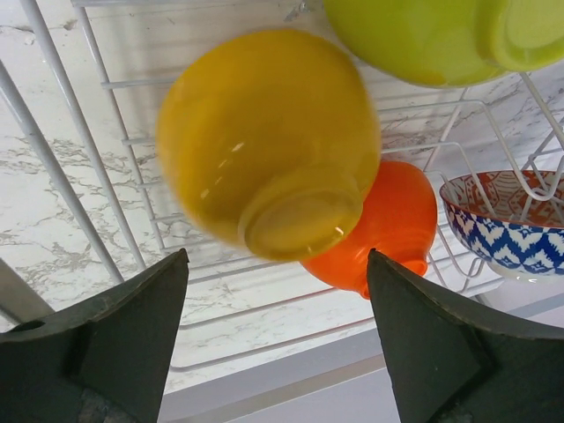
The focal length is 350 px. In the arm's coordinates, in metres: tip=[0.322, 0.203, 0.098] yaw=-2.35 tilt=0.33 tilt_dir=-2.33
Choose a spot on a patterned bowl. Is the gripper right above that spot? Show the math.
Patterned bowl: pixel (520, 248)
Going straight down, the gripper lands at: (272, 251)
Offset right in the picture ≈ 0.142 m
Offset up in the picture ≈ -0.036 m
Picture right, in the arm's axes = (cos(yaw), sin(yaw)) = (cos(-2.35), sin(-2.35)) = (-0.703, -0.711)
Picture up, in the arm's axes = (-sin(yaw), cos(yaw)) = (0.711, -0.703)
Move = offset right * picture right + offset up * picture up = 0.142 * (-0.703, -0.711) + (-0.036) * (0.711, -0.703) = (-0.125, -0.076) m
Target = tip + move = (0.322, 0.203) + (-0.125, -0.076) = (0.197, 0.127) m
Distance to move = sqrt((-0.125)^2 + (-0.076)^2) = 0.146 m
Lined up (within 0.02 m)? 0.146 >= 0.02, so no
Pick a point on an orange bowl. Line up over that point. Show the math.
Orange bowl: pixel (397, 225)
Going straight down, the gripper lands at: (272, 251)
Offset right in the picture ≈ 0.085 m
Offset up in the picture ≈ -0.038 m, after correcting for the viewing angle (in raw pixels, the point is above the landing spot)
Picture right, in the arm's axes = (cos(yaw), sin(yaw)) = (cos(-2.35), sin(-2.35)) = (-0.703, -0.711)
Picture up, in the arm's axes = (-sin(yaw), cos(yaw)) = (0.711, -0.703)
Move = offset right * picture right + offset up * picture up = 0.085 * (-0.703, -0.711) + (-0.038) * (0.711, -0.703) = (-0.087, -0.034) m
Target = tip + move = (0.322, 0.203) + (-0.087, -0.034) = (0.235, 0.169) m
Distance to move = sqrt((-0.087)^2 + (-0.034)^2) = 0.093 m
Lined up to begin with (within 0.02 m)? 0.093 >= 0.02, so no
